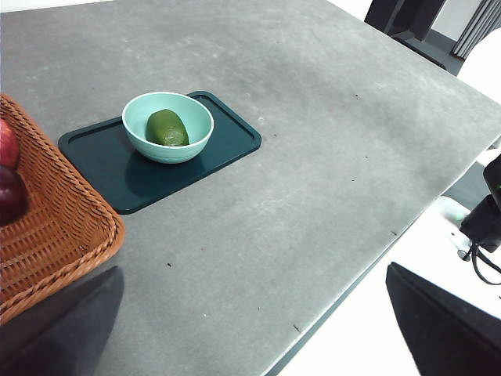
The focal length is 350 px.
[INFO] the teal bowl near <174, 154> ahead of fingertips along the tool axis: 35.8 cm
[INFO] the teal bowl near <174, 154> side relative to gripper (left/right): Left
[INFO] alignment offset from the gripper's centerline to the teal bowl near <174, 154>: Left: 11.1 cm; down: 5.4 cm
